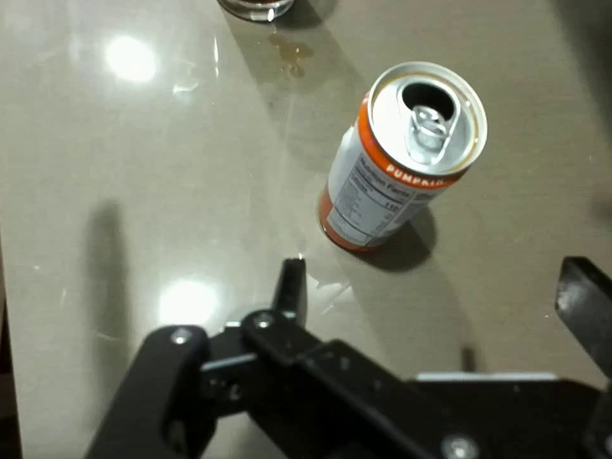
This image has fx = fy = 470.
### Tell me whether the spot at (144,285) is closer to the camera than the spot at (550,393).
no

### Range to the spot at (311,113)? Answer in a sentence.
That's 339 mm.

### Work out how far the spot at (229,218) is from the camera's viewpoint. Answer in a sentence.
I'd estimate 309 mm.

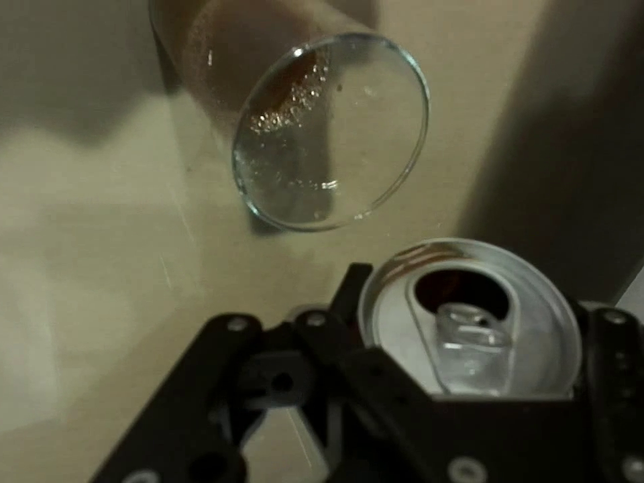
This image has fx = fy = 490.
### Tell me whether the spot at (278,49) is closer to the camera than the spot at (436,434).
no

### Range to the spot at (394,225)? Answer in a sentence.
That's 454 mm.

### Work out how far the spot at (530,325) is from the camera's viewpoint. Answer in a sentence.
I'd estimate 138 mm.

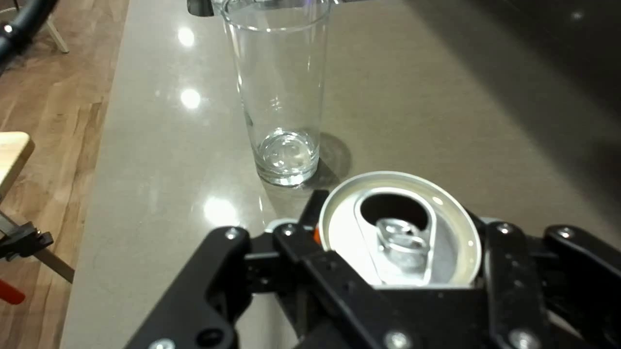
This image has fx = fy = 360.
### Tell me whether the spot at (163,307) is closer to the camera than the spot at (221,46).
yes

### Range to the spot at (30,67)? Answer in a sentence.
That's 2039 mm.

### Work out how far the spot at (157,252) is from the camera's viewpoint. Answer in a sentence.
I'd estimate 290 mm.

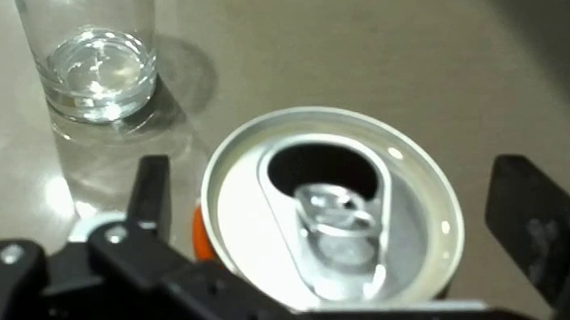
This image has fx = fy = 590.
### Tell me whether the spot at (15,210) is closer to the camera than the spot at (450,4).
yes

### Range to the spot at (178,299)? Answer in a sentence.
That's 88 mm.

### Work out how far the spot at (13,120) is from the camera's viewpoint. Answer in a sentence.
I'd estimate 301 mm.

